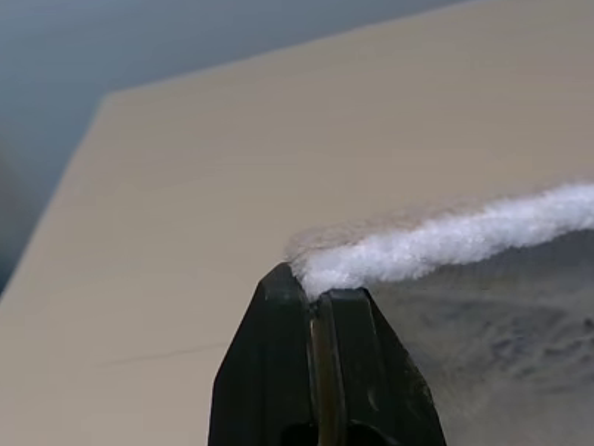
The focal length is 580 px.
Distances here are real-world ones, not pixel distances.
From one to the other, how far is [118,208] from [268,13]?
0.740 metres

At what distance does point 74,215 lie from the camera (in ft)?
2.054

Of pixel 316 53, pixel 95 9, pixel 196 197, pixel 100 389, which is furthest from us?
pixel 95 9

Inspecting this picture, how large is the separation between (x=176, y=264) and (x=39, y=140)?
1026mm

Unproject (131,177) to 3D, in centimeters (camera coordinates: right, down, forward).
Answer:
(-19.3, -5.3, 66.8)

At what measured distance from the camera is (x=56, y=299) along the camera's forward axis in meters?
0.502

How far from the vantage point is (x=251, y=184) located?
1.933ft

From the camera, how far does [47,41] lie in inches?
48.13

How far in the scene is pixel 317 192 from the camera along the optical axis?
1.803 feet

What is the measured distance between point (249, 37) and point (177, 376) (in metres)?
0.978

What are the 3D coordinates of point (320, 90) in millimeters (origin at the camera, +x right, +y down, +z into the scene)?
(29, -169, 746)

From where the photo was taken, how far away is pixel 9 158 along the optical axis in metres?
1.383

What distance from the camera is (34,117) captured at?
1.324 m

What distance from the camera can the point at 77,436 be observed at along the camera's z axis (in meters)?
0.371

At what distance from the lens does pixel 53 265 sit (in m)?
0.549

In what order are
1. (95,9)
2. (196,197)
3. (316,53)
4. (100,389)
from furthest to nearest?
(95,9)
(316,53)
(196,197)
(100,389)

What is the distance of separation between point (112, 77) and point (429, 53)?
78.5 cm

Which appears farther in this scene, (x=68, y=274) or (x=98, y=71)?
(x=98, y=71)

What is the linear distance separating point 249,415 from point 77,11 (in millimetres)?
1292

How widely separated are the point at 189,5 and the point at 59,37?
29.5 centimetres

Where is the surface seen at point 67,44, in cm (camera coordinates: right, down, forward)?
(-50.1, -38.9, 122.9)

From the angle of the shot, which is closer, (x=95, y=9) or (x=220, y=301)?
(x=220, y=301)

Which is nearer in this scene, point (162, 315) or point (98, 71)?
point (162, 315)
